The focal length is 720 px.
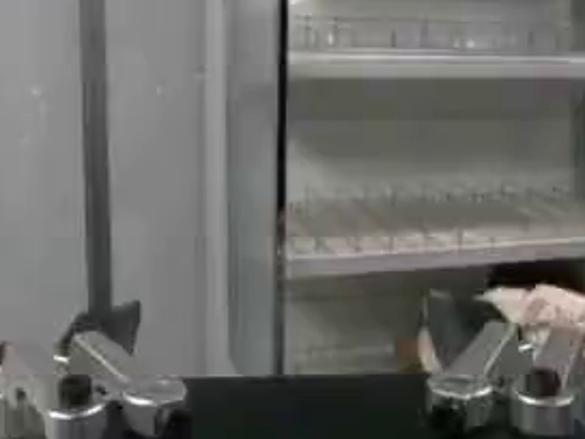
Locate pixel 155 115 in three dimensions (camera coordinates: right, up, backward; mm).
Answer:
(-359, 274, -1844)

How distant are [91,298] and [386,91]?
3.051 ft

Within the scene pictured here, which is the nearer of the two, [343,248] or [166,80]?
[343,248]

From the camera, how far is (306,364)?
5.701 feet

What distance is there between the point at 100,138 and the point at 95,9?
32.6 centimetres

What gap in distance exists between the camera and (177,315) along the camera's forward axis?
1.96 metres

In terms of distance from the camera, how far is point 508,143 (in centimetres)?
183.0

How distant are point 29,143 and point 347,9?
862 mm

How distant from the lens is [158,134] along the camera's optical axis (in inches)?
72.97

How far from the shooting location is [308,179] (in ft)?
5.57

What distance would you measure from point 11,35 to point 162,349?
2.995 feet

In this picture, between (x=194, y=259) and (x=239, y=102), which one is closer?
(x=239, y=102)

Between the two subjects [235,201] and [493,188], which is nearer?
[235,201]

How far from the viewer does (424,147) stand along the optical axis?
69.49 inches

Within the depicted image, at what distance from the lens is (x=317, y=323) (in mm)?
1724

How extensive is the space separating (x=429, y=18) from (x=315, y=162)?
1.541 ft

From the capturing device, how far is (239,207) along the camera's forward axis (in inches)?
59.30

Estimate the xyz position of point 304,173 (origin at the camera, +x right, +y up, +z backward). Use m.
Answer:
(0.026, 0.112, -1.693)

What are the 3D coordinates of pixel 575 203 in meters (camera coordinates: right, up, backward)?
(0.697, 0.042, -1.783)

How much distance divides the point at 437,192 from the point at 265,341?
69.3cm

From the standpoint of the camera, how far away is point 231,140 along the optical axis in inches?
62.13
